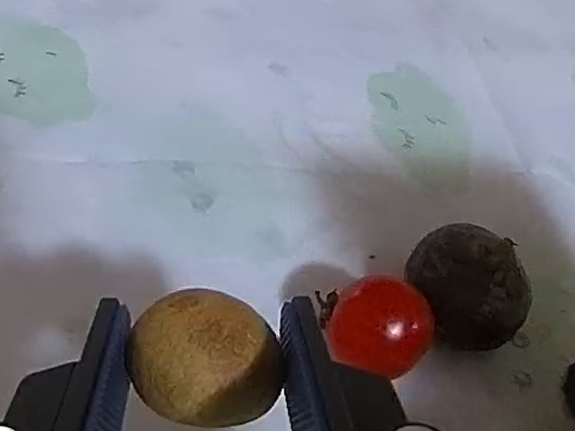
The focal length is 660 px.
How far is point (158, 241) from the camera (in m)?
0.196
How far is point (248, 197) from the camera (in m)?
0.213
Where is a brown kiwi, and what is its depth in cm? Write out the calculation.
Pixel: (205, 357)
Edge pixels: (205, 289), (205, 428)
Apparent span = 428 - 289 = 139 px
Physical span ≈ 2.4 cm
Depth = focal length · physical span / apparent span = 660 · 2.4 / 139 = 11.4 cm
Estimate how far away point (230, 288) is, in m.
0.187
